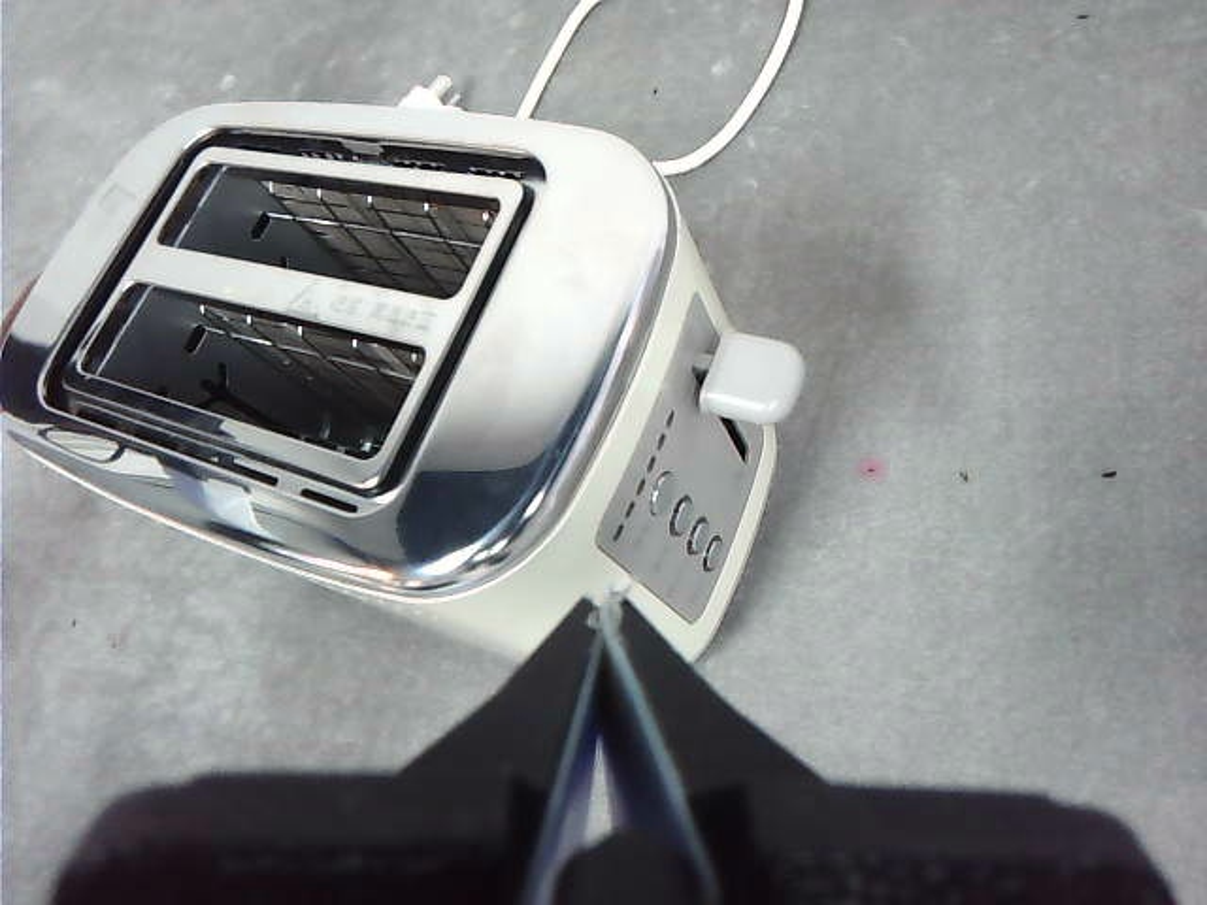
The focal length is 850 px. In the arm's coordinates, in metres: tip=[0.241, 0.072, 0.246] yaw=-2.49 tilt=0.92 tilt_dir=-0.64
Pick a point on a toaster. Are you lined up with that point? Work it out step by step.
Toaster: at (412, 357)
Going straight down, the gripper lands at: (825, 796)
Error right in the picture ≈ -0.085 m
Error up in the picture ≈ 0.103 m
Picture right, in the arm's axes = (cos(yaw), sin(yaw)) = (cos(-2.49), sin(-2.49)) = (-0.795, -0.606)
Picture up, in the arm's axes = (-sin(yaw), cos(yaw)) = (0.606, -0.795)
Move = error right * picture right + error up * picture up = -0.085 * (-0.795, -0.606) + 0.103 * (0.606, -0.795) = (0.130, -0.030) m
New position = tip + move = (0.241, 0.072) + (0.130, -0.030) = (0.371, 0.042) m
Distance to move = sqrt(0.130^2 + (-0.030)^2) = 0.133 m
Lined up (within 0.02 m)? 0.133 >= 0.02, so no
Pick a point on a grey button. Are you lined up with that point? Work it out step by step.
Grey button: at (713, 545)
Going straight down, the gripper lands at: (825, 796)
Error right in the picture ≈ -0.023 m
Error up in the picture ≈ 0.079 m
Picture right, in the arm's axes = (cos(yaw), sin(yaw)) = (cos(-2.49), sin(-2.49)) = (-0.795, -0.606)
Picture up, in the arm's axes = (-sin(yaw), cos(yaw)) = (0.606, -0.795)
Move = error right * picture right + error up * picture up = -0.023 * (-0.795, -0.606) + 0.079 * (0.606, -0.795) = (0.066, -0.049) m
New position = tip + move = (0.241, 0.072) + (0.066, -0.049) = (0.307, 0.023) m
Distance to move = sqrt(0.066^2 + (-0.049)^2) = 0.082 m
Lined up (within 0.02 m)? 0.082 >= 0.02, so no
